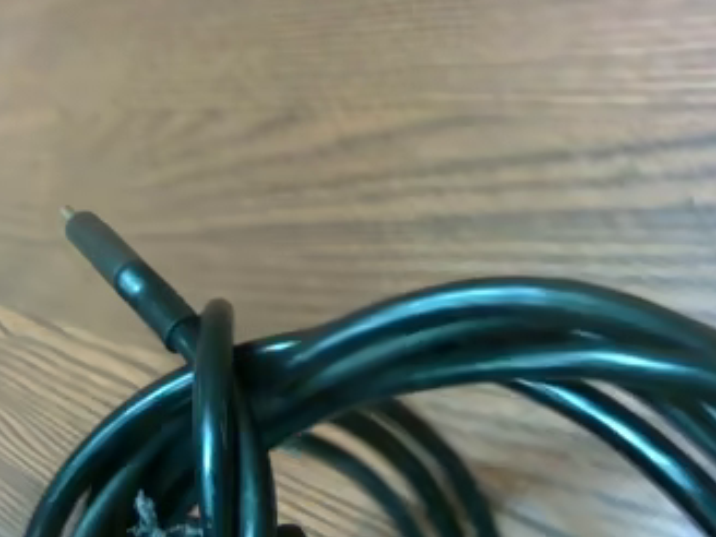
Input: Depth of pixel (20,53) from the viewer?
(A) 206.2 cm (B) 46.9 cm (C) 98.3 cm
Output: B
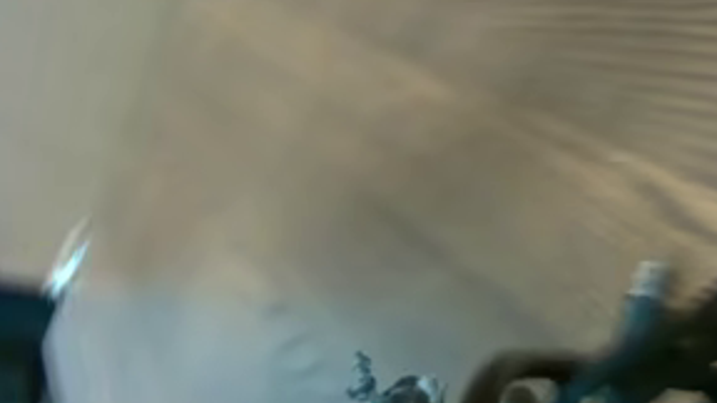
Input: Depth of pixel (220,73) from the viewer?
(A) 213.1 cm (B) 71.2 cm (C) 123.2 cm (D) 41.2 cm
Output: B
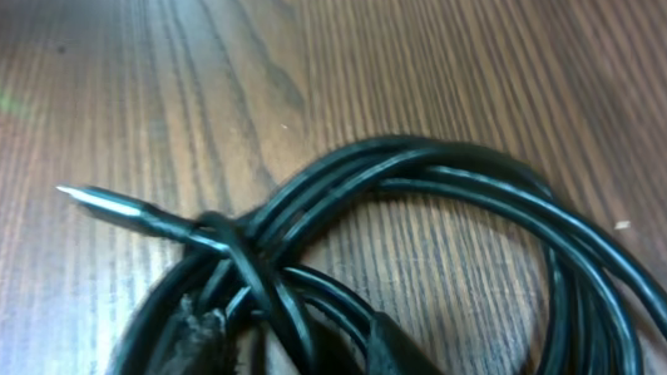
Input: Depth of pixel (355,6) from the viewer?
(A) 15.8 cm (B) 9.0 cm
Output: A
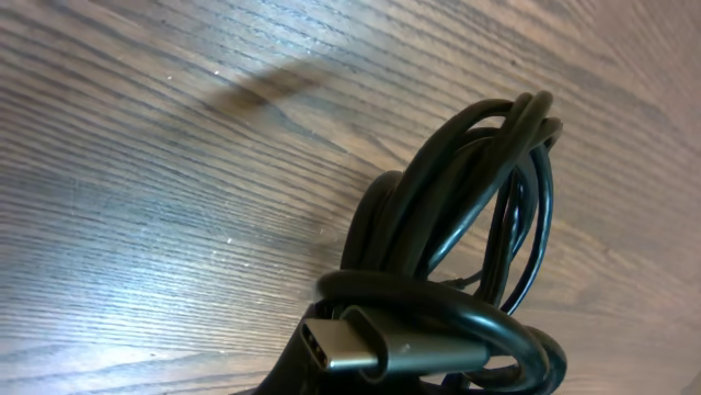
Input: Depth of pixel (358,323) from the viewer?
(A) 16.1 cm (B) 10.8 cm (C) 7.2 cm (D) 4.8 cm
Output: C
